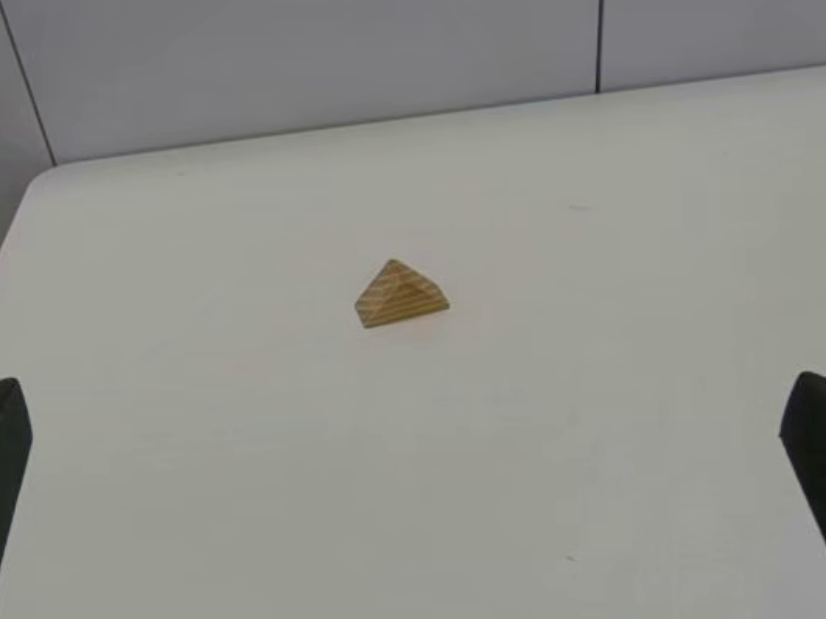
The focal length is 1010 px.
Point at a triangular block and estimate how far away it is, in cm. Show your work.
Pixel: (399, 294)
Opposite edges: (358, 299), (430, 281)
Apparent size = √((430 - 358)² + (299 - 281)²) = 74 px
Real size ≈ 4.1 cm
Depth = focal length · real size / apparent size = 1010 · 4.1 / 74 = 56.0 cm
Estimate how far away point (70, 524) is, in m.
0.451
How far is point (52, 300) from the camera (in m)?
0.588
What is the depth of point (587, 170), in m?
0.636
